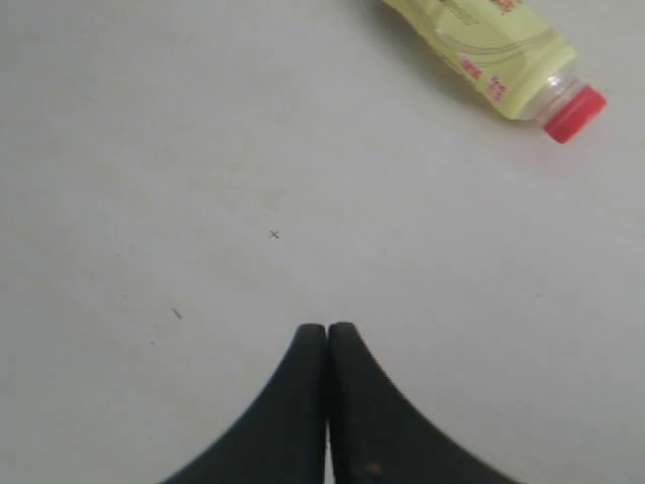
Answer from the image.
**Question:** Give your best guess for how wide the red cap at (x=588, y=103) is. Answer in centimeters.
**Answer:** 1.8 cm

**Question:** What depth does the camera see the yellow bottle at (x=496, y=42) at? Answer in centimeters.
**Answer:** 34.3 cm

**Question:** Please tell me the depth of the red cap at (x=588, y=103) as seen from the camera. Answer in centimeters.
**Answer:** 33.7 cm

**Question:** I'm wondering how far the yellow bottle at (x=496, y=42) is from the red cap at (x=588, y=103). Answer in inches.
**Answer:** 2.9 in

